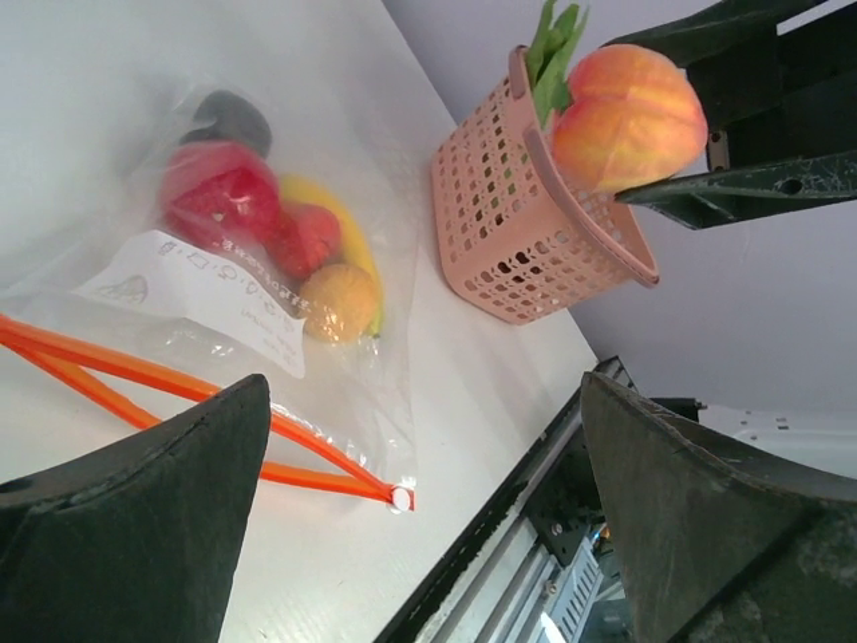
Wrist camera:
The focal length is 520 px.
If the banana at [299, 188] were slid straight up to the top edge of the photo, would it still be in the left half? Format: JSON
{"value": "yes"}
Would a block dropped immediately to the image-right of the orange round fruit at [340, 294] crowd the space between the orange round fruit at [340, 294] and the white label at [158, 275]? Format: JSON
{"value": "no"}
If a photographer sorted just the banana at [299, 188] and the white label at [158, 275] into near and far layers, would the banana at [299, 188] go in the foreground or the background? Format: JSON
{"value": "the background"}
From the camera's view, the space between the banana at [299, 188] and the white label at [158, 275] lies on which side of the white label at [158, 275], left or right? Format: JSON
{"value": "right"}
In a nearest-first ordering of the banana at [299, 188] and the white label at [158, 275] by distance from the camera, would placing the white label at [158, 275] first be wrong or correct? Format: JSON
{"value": "correct"}
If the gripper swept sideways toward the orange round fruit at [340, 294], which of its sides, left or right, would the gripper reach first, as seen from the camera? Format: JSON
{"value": "right"}
